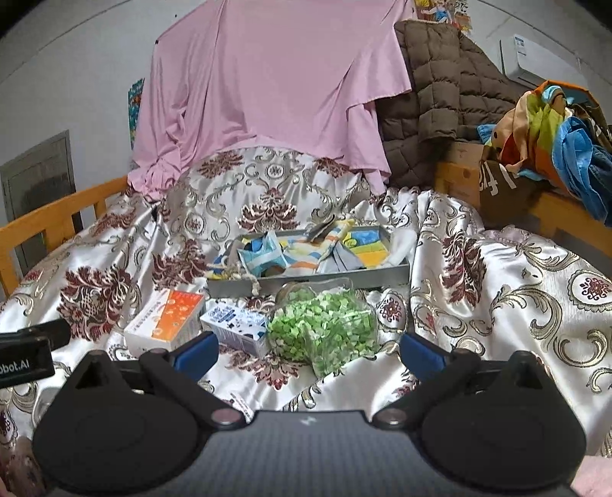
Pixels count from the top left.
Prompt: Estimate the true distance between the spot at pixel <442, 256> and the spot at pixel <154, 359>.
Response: 508 mm

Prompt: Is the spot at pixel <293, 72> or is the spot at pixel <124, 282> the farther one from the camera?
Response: the spot at pixel <293, 72>

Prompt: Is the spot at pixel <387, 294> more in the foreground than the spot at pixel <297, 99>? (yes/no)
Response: yes

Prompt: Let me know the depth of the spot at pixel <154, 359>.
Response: 80 mm

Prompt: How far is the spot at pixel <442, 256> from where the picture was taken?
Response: 488 mm

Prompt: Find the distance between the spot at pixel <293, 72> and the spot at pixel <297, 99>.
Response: 135 mm

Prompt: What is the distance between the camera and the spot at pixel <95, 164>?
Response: 1185 mm

